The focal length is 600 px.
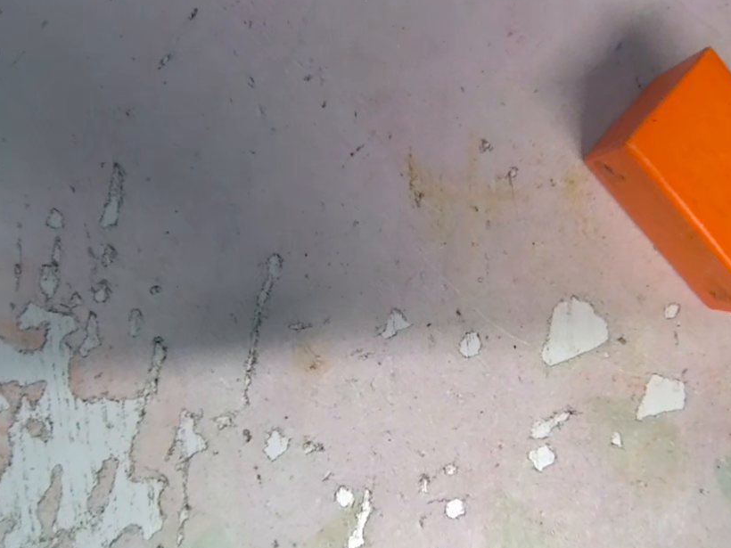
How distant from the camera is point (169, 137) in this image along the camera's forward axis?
0.555ft

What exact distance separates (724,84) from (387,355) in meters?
0.108

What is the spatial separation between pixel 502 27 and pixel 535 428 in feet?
0.351

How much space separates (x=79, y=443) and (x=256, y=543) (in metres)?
0.056

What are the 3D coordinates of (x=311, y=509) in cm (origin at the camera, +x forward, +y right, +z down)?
(17.6, -1.5, 6.6)

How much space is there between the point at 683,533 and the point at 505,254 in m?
0.103

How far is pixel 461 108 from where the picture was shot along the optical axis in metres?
0.167

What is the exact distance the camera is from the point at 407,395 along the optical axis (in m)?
0.173

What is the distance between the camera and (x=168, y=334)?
0.173 meters

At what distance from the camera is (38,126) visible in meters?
0.170

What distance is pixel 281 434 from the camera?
6.86 inches

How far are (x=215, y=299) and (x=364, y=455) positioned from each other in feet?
0.194

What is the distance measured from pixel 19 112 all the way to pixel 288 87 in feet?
0.222

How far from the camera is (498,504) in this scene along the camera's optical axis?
175 mm

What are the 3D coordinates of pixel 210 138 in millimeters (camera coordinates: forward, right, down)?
(169, -39, -32)

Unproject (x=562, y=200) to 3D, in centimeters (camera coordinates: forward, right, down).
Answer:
(16.8, 5.7, -1.9)

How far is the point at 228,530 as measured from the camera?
177 mm

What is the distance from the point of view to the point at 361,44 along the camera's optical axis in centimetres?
16.6
